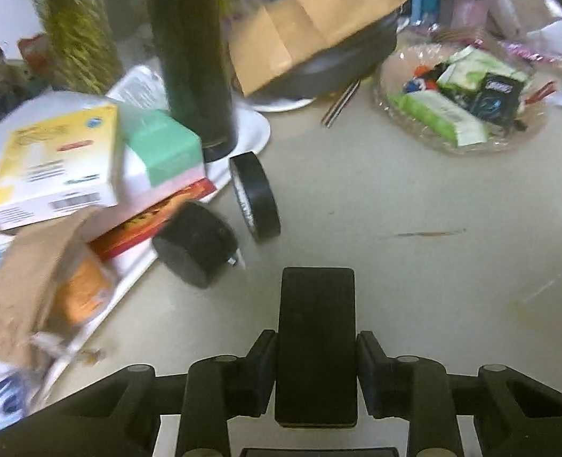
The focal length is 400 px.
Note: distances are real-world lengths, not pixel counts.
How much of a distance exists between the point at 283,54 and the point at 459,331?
1.020ft

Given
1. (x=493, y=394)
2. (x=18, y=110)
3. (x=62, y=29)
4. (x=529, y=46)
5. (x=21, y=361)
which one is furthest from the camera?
(x=529, y=46)

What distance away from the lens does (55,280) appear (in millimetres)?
232

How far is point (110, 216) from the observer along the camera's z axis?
1.046 ft

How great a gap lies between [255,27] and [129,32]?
1.362ft

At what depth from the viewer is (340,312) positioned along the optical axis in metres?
0.138

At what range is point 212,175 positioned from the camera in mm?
386

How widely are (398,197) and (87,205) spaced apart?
0.879ft

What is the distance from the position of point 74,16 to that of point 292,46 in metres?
0.234

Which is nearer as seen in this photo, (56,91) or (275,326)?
(275,326)

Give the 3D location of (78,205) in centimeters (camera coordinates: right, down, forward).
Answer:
(-15.5, -1.9, 27.4)

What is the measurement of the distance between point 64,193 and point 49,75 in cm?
47.8

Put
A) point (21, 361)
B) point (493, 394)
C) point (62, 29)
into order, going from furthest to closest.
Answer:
point (62, 29)
point (21, 361)
point (493, 394)

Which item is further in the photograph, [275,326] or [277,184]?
[277,184]

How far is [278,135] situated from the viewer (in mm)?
433

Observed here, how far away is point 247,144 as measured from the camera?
1.341ft

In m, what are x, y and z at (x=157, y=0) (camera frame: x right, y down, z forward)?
(-0.108, -0.192, 0.282)

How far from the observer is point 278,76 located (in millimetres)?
383

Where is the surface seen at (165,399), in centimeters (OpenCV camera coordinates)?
(-3.0, 4.2, 9.0)

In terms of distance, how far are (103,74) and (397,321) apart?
38.4cm

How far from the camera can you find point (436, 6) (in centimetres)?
57.4

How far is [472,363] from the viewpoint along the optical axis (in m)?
0.244

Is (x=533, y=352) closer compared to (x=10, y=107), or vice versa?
(x=533, y=352)
